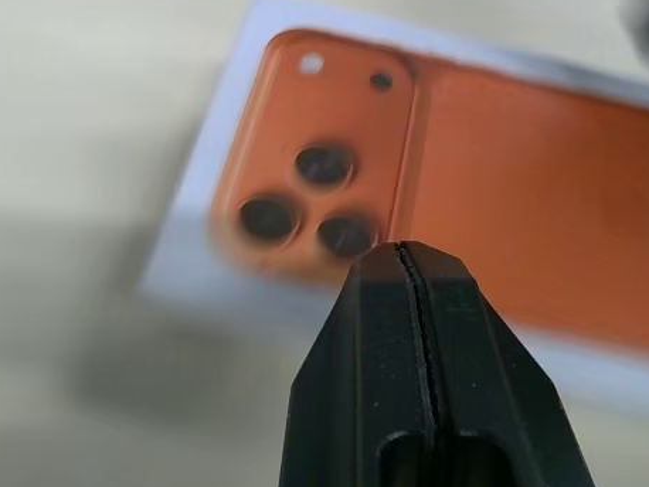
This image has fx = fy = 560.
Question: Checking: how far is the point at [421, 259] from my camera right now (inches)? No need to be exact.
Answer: 3 in.

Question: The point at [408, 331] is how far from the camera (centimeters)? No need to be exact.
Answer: 7 cm.

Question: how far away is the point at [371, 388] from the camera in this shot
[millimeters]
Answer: 61 mm.

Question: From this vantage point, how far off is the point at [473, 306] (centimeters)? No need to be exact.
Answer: 7 cm.

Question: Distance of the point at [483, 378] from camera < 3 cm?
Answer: No.

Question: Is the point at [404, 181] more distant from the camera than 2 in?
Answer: Yes.

